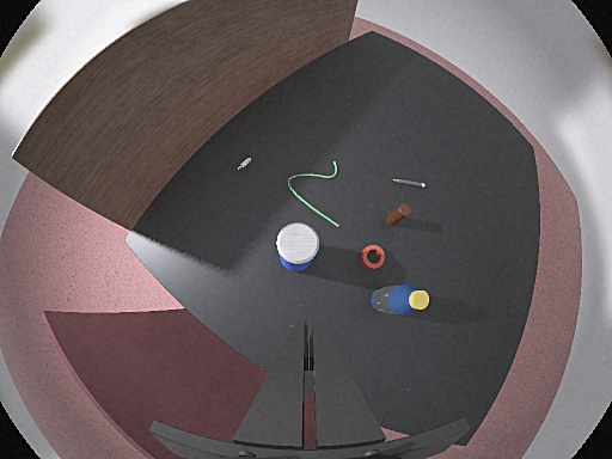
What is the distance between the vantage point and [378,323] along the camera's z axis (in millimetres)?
420

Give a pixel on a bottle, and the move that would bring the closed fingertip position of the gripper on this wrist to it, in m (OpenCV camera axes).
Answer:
(399,299), offset (0.151, 0.057, 0.201)

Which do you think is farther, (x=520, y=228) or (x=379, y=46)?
(x=379, y=46)

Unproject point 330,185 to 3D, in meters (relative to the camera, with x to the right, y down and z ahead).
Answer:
(0.058, -0.103, 0.504)

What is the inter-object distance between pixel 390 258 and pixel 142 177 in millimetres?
716

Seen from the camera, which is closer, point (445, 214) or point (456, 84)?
point (445, 214)

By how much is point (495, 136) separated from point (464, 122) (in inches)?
8.43

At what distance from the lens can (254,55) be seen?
57.4 cm

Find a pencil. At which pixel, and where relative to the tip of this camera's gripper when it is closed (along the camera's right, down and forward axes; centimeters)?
(410, 183), offset (27.2, -17.7, 39.7)

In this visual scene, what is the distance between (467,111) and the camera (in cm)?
68.1

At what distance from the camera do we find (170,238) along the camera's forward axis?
43.9 centimetres

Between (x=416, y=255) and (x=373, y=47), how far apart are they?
0.987 m

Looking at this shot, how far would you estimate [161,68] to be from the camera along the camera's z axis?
0.347 meters

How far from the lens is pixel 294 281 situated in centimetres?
43.5

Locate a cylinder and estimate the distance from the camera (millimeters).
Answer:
(398,214), 430 millimeters

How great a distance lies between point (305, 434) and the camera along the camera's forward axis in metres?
0.557

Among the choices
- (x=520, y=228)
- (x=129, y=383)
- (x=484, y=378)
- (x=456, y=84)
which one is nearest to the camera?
(x=129, y=383)

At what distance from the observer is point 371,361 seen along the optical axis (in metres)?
0.394

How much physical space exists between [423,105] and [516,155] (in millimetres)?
578

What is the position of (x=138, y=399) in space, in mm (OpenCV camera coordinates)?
(-382, 387, 280)

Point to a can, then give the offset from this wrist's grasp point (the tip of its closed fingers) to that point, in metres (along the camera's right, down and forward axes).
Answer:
(298, 245), offset (-0.013, -0.032, 0.213)
